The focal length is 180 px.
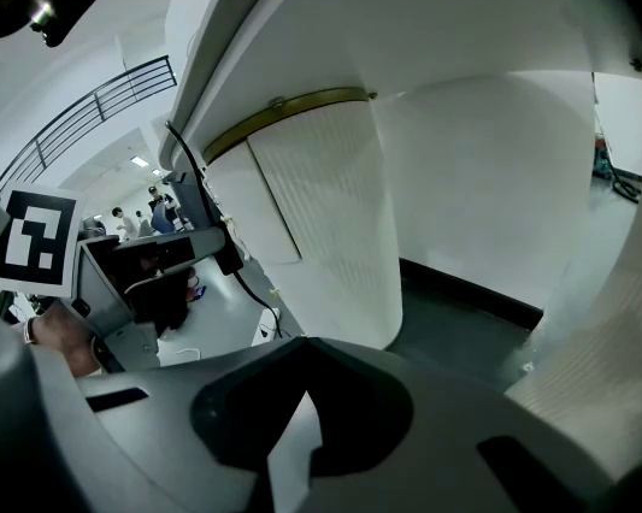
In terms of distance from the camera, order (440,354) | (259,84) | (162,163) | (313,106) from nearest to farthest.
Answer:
(259,84) < (313,106) < (162,163) < (440,354)

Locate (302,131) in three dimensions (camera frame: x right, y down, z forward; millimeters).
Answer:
(-23, -178, 227)

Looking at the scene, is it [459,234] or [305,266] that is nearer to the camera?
[305,266]

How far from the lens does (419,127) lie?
42.9 cm

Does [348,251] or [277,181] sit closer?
[277,181]

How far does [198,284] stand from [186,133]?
5.411 ft

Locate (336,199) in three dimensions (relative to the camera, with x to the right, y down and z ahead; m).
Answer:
(0.026, -0.093, 0.289)

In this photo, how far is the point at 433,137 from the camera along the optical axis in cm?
42.3

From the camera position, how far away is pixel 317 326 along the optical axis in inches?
19.20

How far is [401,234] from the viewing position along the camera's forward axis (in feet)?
2.397

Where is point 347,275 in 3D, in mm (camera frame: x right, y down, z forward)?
(55, 38, 372)

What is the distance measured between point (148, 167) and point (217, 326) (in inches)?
232.86

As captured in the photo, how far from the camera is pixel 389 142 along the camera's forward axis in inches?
20.72

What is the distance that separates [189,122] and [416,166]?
59.9cm

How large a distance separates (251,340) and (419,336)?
74.0 cm

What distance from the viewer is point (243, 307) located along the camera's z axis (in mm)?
1028

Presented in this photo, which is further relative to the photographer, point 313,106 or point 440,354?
point 440,354

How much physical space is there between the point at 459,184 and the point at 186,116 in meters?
0.639

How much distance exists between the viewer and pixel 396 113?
447mm

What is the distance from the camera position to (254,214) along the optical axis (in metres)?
0.300

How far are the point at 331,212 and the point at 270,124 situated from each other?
0.542 ft

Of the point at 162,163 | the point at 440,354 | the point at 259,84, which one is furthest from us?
the point at 440,354

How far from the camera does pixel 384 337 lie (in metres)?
0.550
